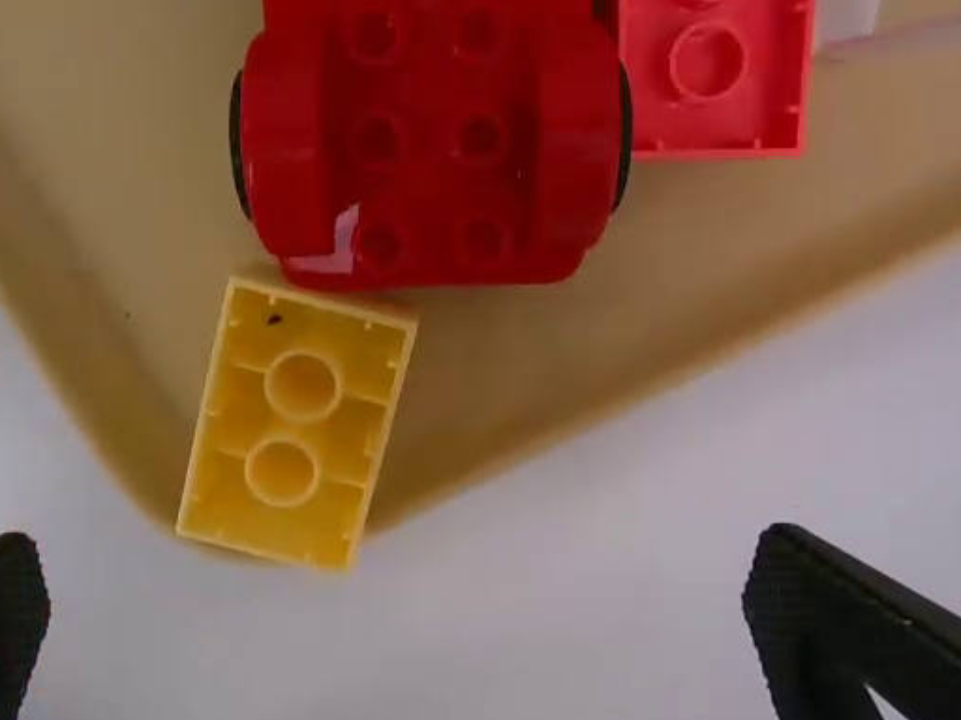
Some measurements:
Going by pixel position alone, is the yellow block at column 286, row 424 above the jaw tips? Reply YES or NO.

YES

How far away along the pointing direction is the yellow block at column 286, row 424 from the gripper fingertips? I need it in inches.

Roughly 1.5 in

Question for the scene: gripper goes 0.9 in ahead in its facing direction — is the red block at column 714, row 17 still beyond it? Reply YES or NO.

YES

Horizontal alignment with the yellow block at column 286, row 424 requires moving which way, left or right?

Left

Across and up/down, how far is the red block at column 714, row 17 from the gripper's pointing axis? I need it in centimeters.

Right: 5.0 cm / up: 6.3 cm

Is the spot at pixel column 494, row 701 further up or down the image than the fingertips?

Down

